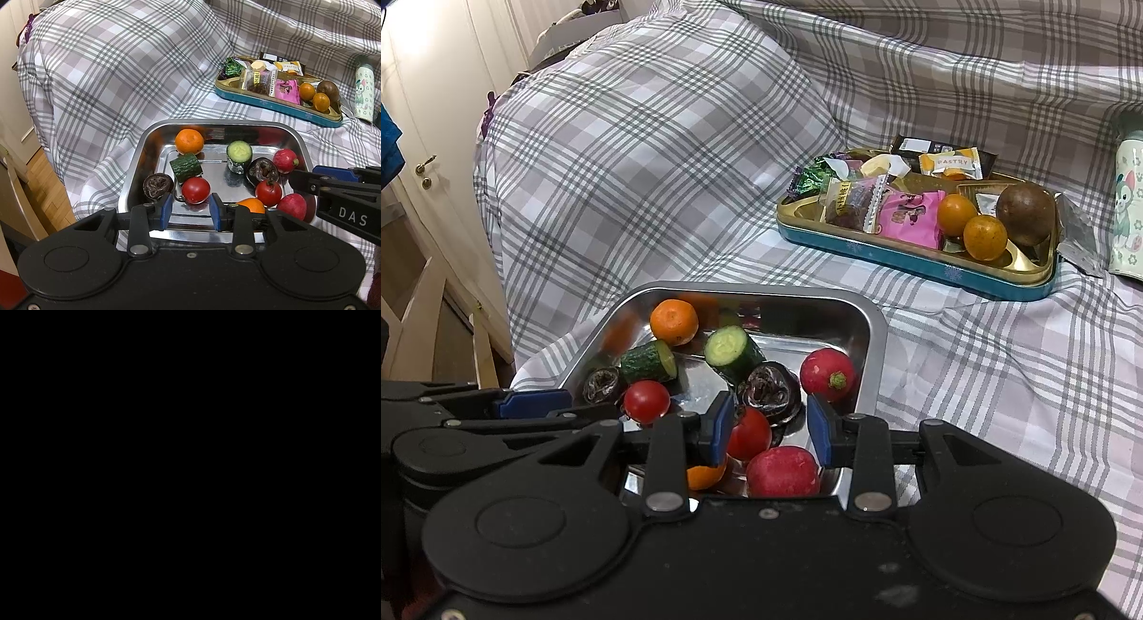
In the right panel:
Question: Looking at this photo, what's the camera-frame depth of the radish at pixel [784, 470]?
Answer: 17.3 centimeters

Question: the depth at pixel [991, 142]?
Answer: 35.3 centimeters

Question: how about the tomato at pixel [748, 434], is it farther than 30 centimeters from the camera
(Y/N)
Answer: N

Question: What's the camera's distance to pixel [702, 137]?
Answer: 38.8 centimeters

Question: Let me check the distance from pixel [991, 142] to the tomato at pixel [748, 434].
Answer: 44.2 centimeters

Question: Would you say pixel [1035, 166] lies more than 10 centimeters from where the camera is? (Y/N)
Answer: Y

